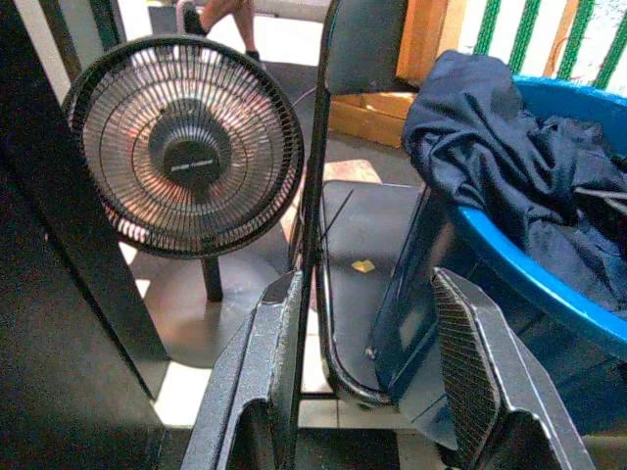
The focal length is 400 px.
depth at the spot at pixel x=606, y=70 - 401 millimeters
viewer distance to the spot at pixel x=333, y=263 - 518 millimeters
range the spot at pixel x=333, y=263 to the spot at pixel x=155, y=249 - 258 millimeters
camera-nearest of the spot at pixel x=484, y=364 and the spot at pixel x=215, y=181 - the spot at pixel x=484, y=364
